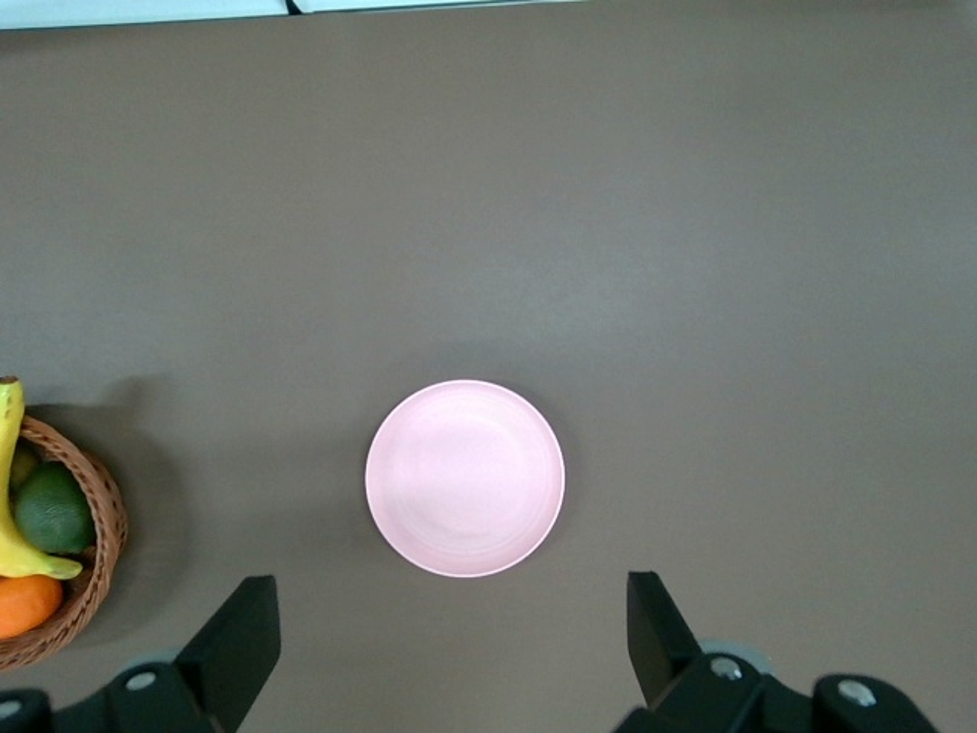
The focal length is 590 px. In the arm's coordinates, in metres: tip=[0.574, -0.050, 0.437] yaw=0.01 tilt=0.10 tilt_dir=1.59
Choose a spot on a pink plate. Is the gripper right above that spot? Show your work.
Pink plate: at (466, 461)
Where the gripper would land: (478, 422)
Gap right in the picture ≈ -0.013 m
Gap up in the picture ≈ -0.039 m
Picture right, in the arm's axes = (cos(yaw), sin(yaw)) = (cos(0.01), sin(0.01)) = (1.000, 0.010)
Picture up, in the arm's axes = (-sin(yaw), cos(yaw)) = (-0.010, 1.000)
Move = gap right × picture right + gap up × picture up = -0.013 × (1.000, 0.010) + (-0.039) × (-0.010, 1.000) = (-0.013, -0.039) m
New position = tip + move = (0.574, -0.050) + (-0.013, -0.039) = (0.561, -0.089) m
Distance to move = √((-0.013)² + (-0.039)²) = 0.041 m
Lined up (within 0.02 m)? 0.041 ≥ 0.02, so no
